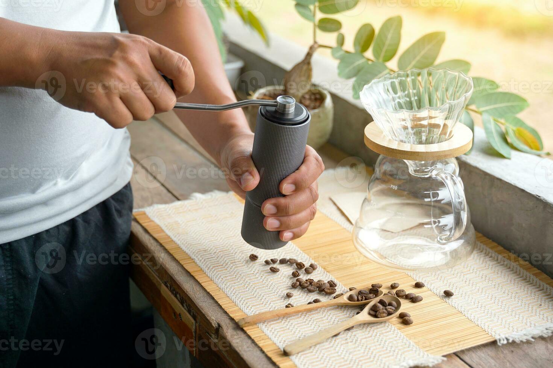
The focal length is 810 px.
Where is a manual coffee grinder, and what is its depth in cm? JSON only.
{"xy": [269, 158], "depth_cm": 79.2}
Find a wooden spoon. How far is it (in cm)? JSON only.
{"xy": [305, 308], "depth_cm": 80.4}
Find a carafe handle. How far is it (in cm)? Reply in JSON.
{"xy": [455, 203], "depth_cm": 84.5}
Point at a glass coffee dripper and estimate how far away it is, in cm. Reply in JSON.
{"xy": [416, 172], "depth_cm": 89.1}
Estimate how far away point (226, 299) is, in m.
0.827
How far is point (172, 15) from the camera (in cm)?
95.4
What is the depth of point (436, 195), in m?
0.884
